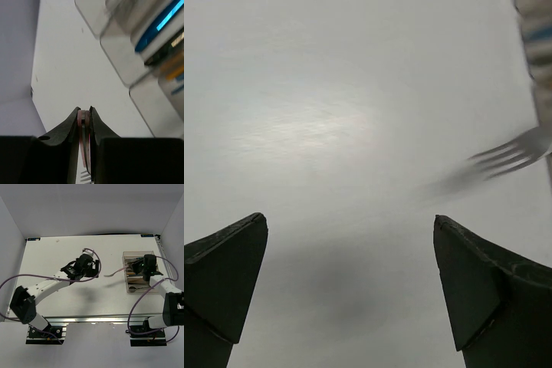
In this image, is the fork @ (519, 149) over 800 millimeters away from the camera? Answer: Nope
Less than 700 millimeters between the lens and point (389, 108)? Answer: Yep
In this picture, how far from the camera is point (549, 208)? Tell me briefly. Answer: Depth: 350 millimeters.
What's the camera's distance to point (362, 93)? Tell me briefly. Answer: 309 millimeters or so.
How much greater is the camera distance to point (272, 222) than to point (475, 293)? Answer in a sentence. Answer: Point (272, 222) sits 199 millimeters further back.
